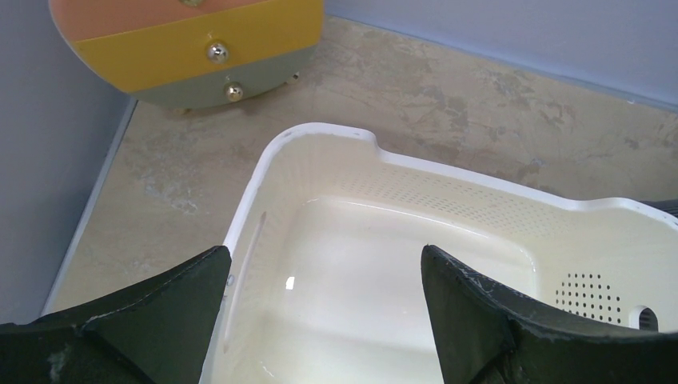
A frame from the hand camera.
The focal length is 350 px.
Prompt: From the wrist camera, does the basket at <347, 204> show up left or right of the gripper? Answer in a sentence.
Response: That's right.

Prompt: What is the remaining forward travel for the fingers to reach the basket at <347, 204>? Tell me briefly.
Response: Approximately 21.1 cm.

